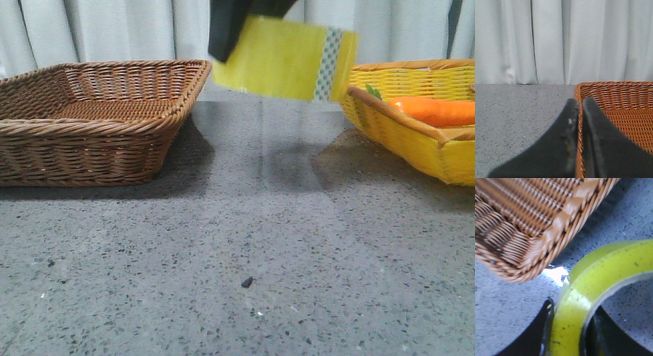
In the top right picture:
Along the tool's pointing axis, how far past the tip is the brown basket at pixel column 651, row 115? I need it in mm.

Approximately 323mm

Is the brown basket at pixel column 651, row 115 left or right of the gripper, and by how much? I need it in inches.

Right 6.5in

